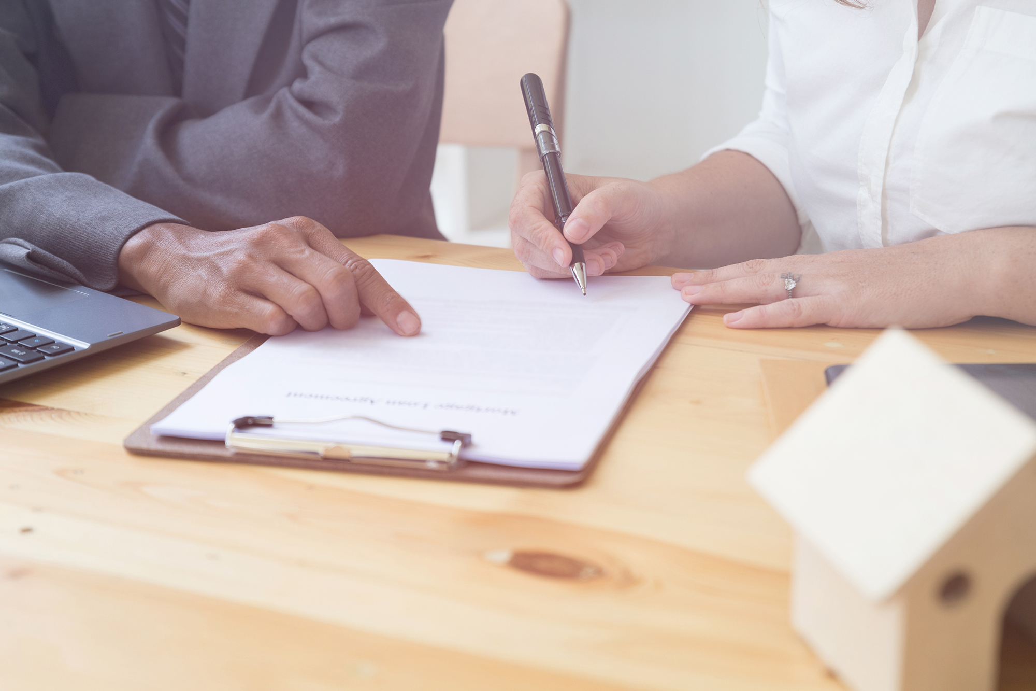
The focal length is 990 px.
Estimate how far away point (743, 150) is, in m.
0.87
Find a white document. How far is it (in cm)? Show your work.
Location: (458, 367)
Edges: (151, 425), (677, 326)
Size in the image = √((677 − 151)² + (425 − 326)²) = 535 px
Actual size ≈ 28.8 cm
Depth = focal length × actual size / size in the image = 990 × 28.8 / 535 = 53.3 cm
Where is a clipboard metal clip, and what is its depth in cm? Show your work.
Location: (346, 448)
Edges: (228, 434), (458, 454)
Size in the image = √((458 − 228)² + (454 − 434)²) = 231 px
Actual size ≈ 10.6 cm
Depth = focal length × actual size / size in the image = 990 × 10.6 / 231 = 45.4 cm
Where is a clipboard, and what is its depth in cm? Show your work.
Location: (317, 463)
Edges: (134, 429), (590, 471)
Size in the image = √((590 − 134)² + (471 − 429)²) = 458 px
Actual size ≈ 21.2 cm
Depth = focal length × actual size / size in the image = 990 × 21.2 / 458 = 45.8 cm
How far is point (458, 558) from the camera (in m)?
0.40
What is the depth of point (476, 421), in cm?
47.4
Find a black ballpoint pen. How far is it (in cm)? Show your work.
Location: (552, 166)
Edges: (529, 73), (585, 293)
Size in the image = √((585 − 529)² + (293 − 73)²) = 227 px
Actual size ≈ 16.3 cm
Depth = focal length × actual size / size in the image = 990 × 16.3 / 227 = 71.1 cm
